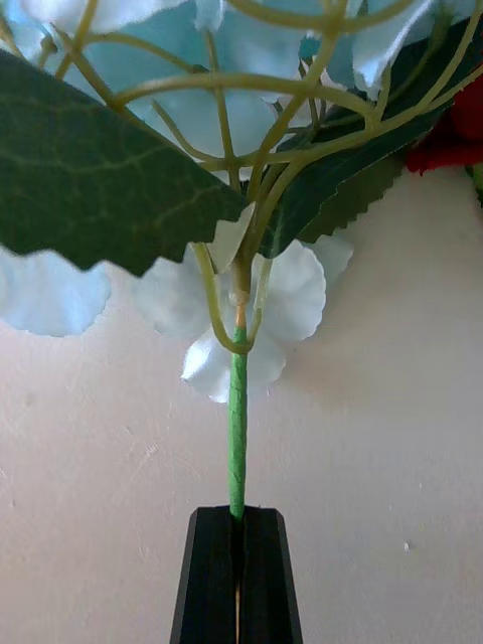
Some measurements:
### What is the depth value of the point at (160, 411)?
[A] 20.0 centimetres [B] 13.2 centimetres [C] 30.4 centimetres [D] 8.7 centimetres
B

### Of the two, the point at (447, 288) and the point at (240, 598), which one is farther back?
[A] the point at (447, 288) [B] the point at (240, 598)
A

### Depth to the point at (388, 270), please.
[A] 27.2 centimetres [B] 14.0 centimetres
B

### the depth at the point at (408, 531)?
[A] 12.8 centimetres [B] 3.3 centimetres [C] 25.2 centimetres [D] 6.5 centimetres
A

